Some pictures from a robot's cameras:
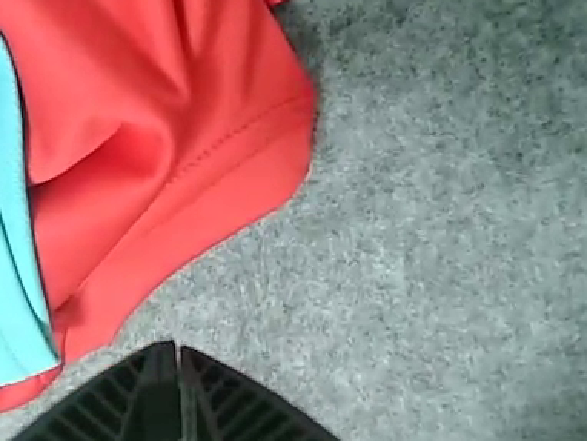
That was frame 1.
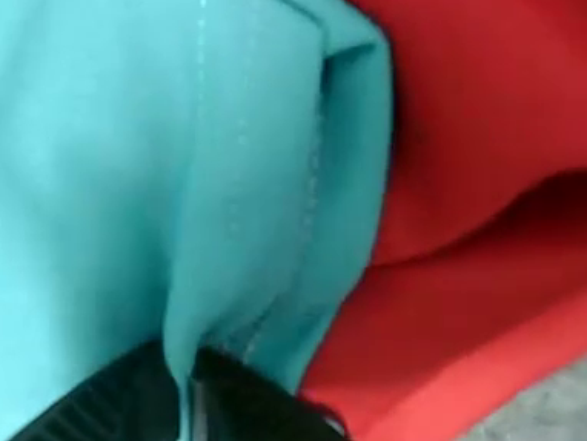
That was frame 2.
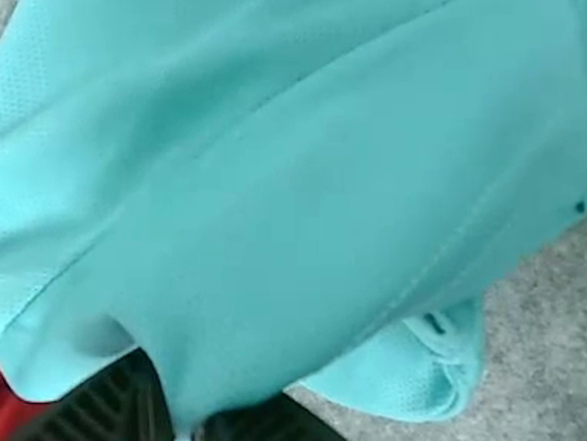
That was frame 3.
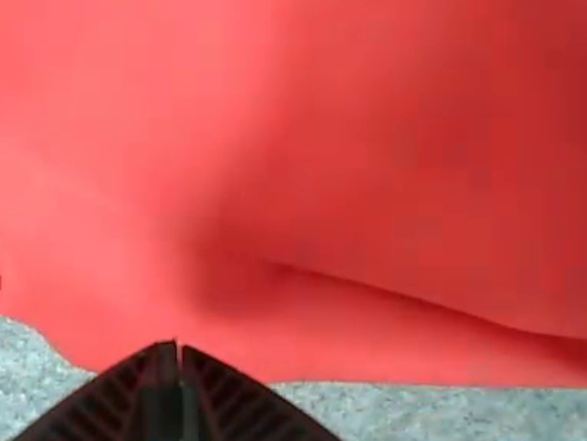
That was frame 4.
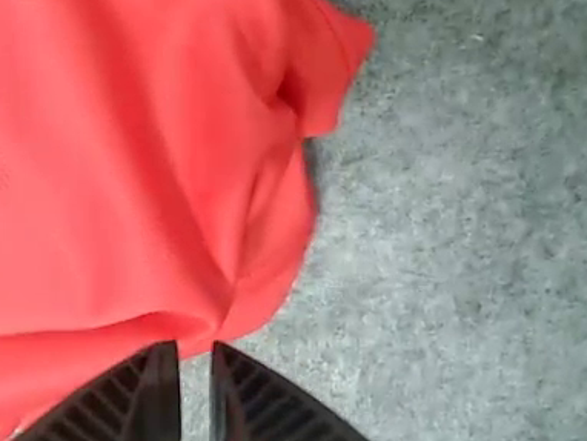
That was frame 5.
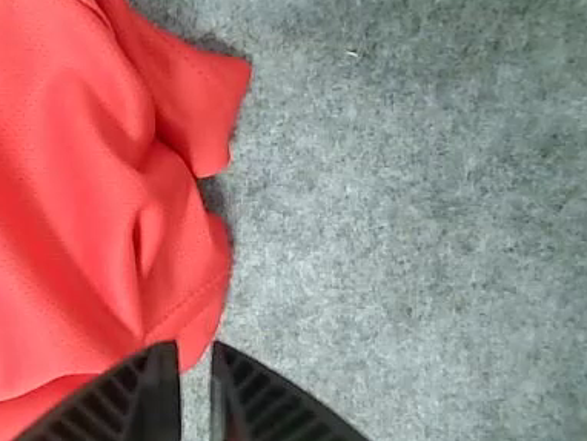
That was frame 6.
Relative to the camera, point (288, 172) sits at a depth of 23 centimeters.
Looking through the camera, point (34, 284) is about 17 centimeters away.
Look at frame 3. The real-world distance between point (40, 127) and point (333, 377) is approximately 9 centimeters.
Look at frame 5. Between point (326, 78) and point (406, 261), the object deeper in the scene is point (406, 261).
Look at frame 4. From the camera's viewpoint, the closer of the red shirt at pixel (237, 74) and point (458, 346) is the red shirt at pixel (237, 74).
